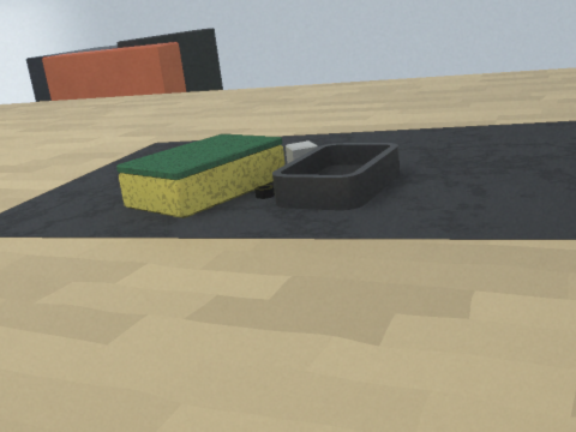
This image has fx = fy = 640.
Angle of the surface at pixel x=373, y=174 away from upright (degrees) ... 1 deg
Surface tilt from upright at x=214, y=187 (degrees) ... 0 deg
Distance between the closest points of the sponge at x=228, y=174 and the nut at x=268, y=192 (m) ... 0.011 m
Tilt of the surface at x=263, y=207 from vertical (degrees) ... 90 deg
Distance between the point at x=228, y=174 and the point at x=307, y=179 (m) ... 0.071 m
